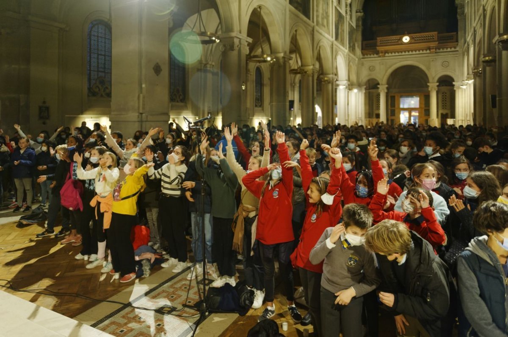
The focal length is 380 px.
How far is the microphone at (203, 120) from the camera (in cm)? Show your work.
Opposite edges: (193, 124), (212, 116)
Real size parallel to the image plane ~ 22.4 cm
Size in pixels = sqrt((212 - 193)**2 + (124 - 116)**2) = 21 px
Distance = focal length * real size / size in pixels = 380 * 22.4 / 21 = 405.3 cm
